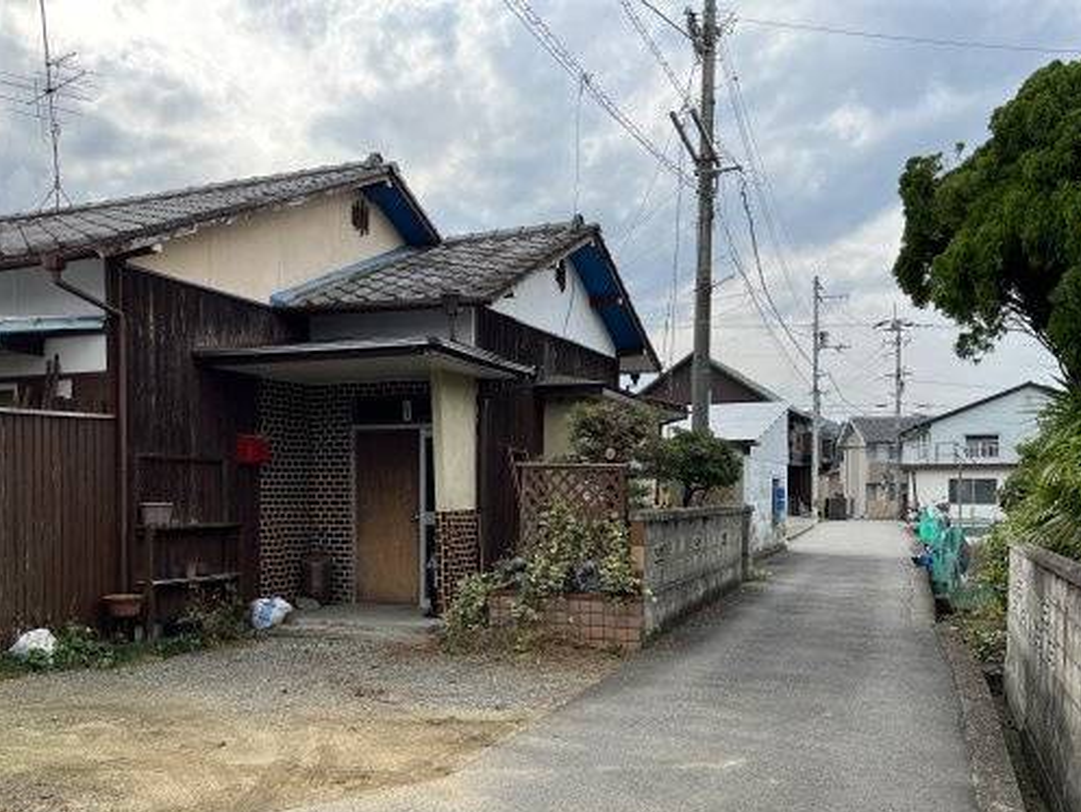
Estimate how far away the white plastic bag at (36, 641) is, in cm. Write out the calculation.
Opposite edges: (10, 646), (57, 643)
True size ≈ 39.6 cm
Size in pixels = √((57 - 10)² + (646 - 643)²) = 47 px
Focal length ≈ 1040 px
Depth = focal length × true size / size in pixels = 1040 × 39.6 / 47 = 876.3 cm
